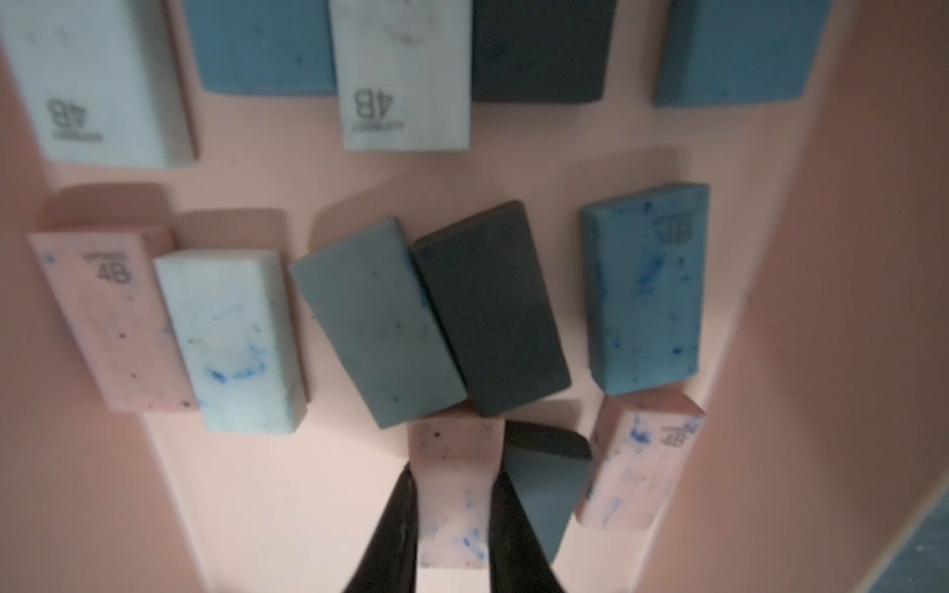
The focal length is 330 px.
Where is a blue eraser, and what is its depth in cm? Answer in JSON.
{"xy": [644, 231], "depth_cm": 7.2}
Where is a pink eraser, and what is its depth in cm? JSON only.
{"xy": [97, 266], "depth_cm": 7.4}
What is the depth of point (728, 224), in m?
0.084
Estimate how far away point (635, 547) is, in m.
0.131
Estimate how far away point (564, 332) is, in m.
0.093
